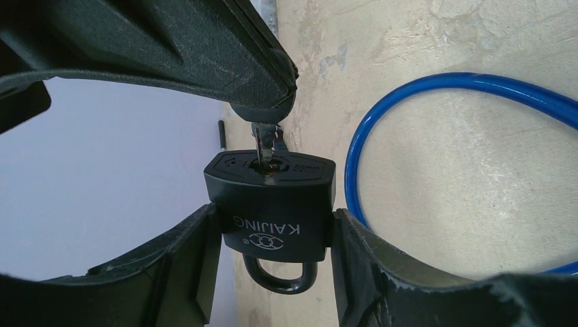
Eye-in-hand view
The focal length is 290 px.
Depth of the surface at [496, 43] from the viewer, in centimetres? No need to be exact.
Its depth is about 20 cm.
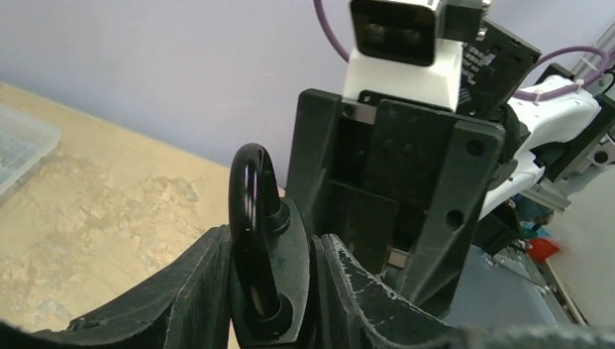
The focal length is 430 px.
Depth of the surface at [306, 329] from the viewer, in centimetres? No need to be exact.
Its depth is about 12 cm.
